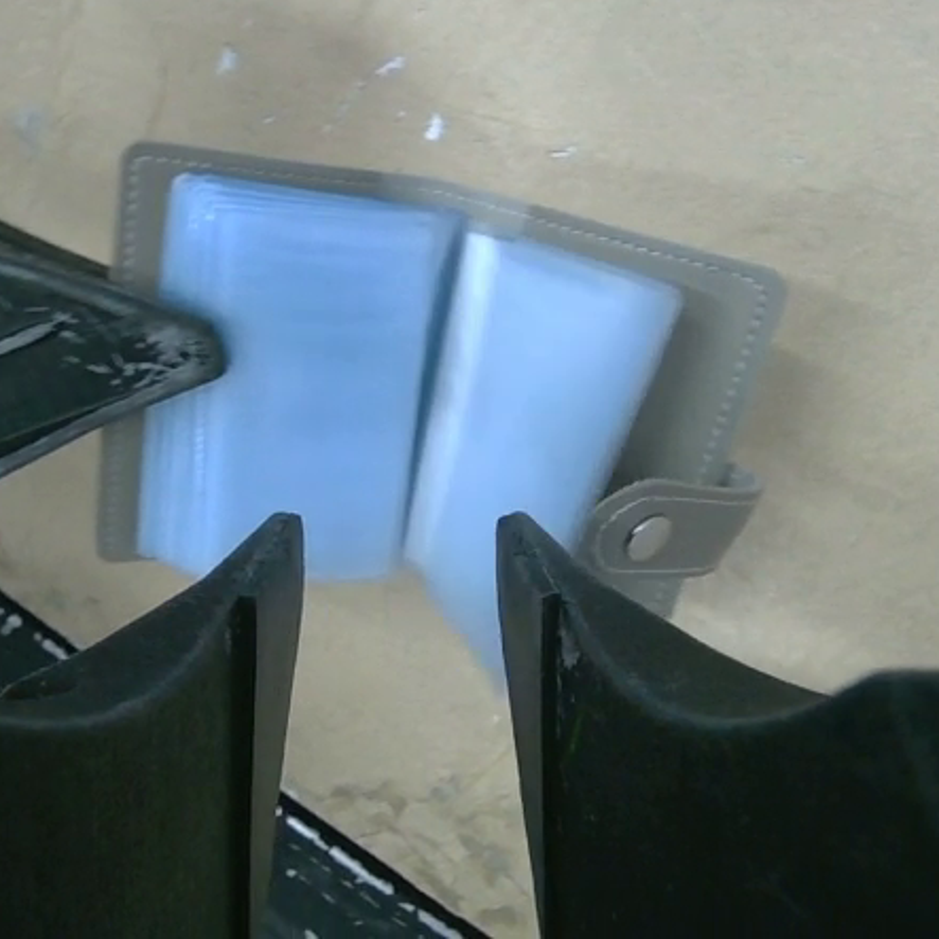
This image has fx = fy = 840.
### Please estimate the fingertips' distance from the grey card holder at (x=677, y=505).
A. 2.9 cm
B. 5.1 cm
B. 5.1 cm

